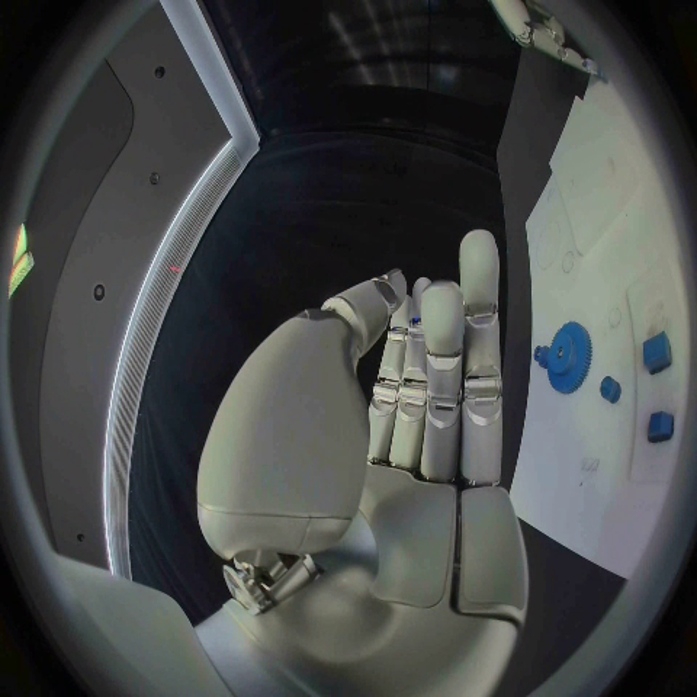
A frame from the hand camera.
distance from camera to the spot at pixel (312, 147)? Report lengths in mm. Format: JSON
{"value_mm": 1013}
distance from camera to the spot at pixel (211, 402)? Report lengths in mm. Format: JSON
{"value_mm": 735}
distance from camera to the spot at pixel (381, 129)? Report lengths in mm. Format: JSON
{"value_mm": 883}
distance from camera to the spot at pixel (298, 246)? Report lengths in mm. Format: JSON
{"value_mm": 793}
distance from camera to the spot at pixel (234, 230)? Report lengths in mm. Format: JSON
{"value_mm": 1012}
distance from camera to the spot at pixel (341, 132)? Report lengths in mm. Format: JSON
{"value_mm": 974}
